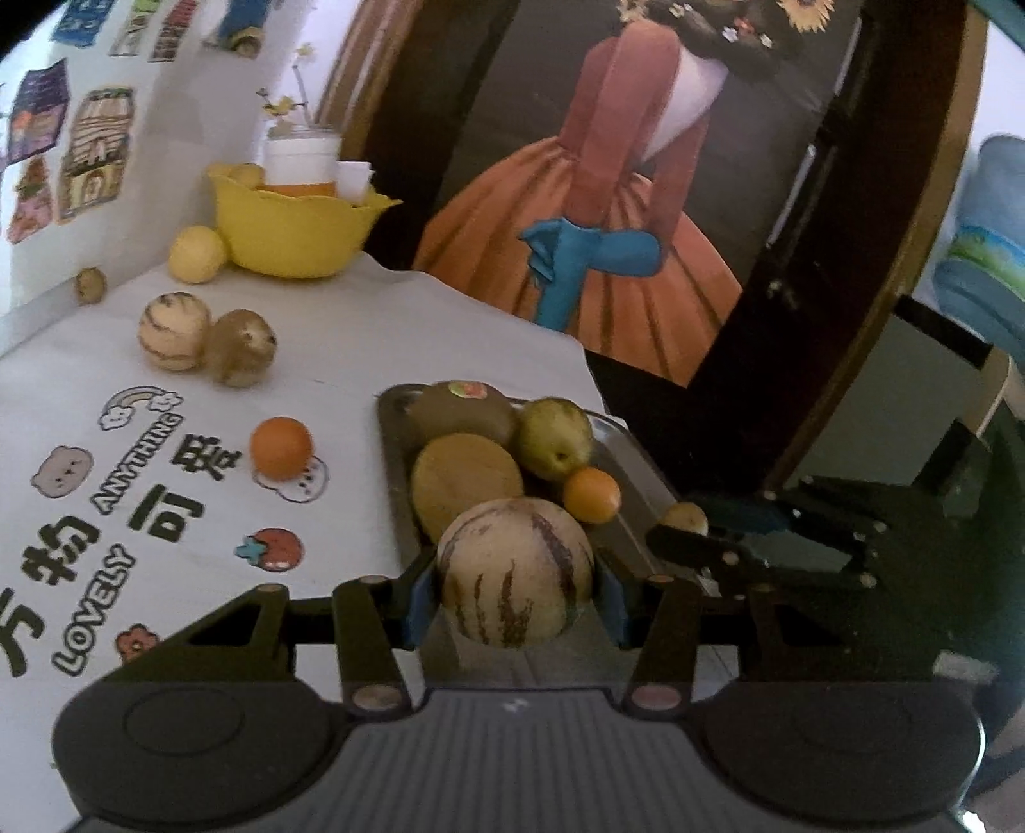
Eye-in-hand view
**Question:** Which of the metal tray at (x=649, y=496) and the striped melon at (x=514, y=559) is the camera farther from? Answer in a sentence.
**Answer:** Out of the metal tray at (x=649, y=496) and the striped melon at (x=514, y=559), the one further from the camera is the metal tray.

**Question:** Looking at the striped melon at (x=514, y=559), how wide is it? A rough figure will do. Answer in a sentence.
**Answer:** The width across the striped melon at (x=514, y=559) works out to 2 inches.

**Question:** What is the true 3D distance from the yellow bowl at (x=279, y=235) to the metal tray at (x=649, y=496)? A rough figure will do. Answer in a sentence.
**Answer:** From the yellow bowl at (x=279, y=235) to the metal tray at (x=649, y=496) it is 16 inches.

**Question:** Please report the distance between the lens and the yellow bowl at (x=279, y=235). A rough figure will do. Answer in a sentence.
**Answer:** Seen from the camera, the yellow bowl at (x=279, y=235) lies at a depth of 15 inches.

